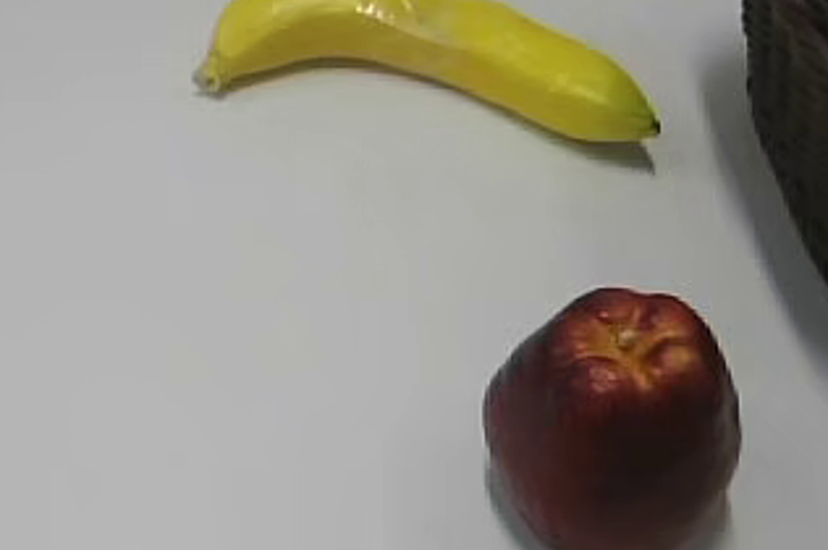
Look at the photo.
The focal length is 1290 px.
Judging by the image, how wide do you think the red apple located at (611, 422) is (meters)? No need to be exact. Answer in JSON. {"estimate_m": 0.07}
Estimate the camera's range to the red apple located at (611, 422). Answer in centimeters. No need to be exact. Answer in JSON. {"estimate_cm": 33}
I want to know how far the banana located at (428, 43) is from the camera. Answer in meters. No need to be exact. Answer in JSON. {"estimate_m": 0.51}
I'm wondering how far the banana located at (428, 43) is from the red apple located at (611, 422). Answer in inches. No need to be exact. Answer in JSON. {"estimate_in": 9}
